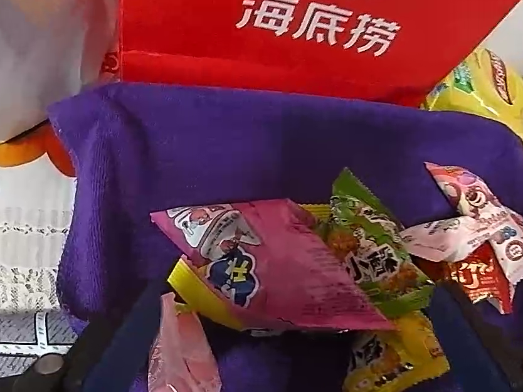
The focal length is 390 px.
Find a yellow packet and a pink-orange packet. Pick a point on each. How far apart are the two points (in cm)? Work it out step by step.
Yellow packet: pixel (390, 363), depth ≈ 17.2 cm
Pink-orange packet: pixel (262, 255), depth ≈ 15.3 cm
Offset across the image ≈ 8.6 cm
Depth offset = 17.2 − 15.3 = 1.9 cm
Distance = √(offset across the image² + depth offset²) = √(8.6² + 1.9²) = 8.8 cm
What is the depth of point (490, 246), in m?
0.24
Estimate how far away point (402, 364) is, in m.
0.17
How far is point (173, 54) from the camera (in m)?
0.21
